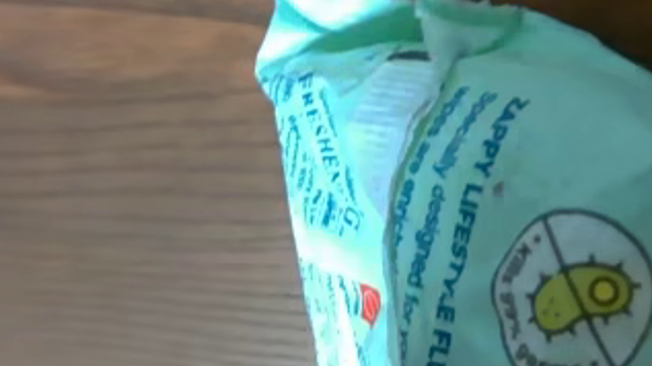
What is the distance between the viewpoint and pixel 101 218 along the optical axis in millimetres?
181

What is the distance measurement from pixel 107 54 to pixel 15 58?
0.099ft

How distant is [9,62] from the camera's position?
18.4 centimetres

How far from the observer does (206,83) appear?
0.513ft

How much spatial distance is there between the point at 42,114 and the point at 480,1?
0.117 m

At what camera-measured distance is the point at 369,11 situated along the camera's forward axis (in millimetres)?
131

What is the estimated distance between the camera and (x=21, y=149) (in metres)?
0.190

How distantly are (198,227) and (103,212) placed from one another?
0.097ft

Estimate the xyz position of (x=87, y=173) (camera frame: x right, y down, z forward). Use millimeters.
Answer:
(-59, -2, 180)

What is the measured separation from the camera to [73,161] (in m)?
0.182

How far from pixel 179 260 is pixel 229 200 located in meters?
0.023

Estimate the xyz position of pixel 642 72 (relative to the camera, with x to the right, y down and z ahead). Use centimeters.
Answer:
(5.2, -1.8, 10.5)

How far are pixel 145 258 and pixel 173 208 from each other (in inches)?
0.70

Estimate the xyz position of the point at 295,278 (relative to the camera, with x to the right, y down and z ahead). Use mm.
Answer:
(-7, 22, 157)

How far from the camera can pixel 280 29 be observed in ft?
0.465

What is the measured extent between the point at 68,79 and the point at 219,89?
0.044 meters

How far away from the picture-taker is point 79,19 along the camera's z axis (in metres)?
0.170

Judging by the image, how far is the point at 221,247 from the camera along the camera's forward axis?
6.50 inches
